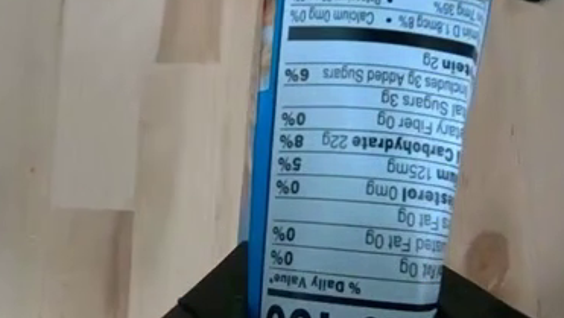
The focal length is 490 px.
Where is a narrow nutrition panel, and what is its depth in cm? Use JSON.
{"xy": [356, 283], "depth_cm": 6.9}
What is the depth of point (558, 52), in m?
0.204
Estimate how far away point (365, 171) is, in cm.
7.1
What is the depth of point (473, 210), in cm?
20.4
